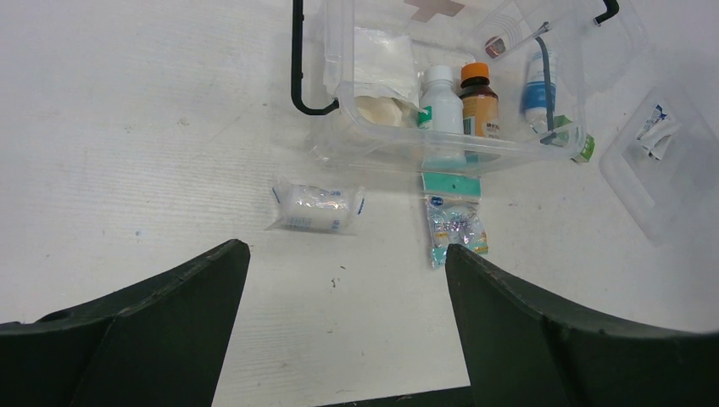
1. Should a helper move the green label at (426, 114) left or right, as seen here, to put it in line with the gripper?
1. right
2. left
2.
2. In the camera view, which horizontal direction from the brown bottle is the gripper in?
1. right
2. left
2.
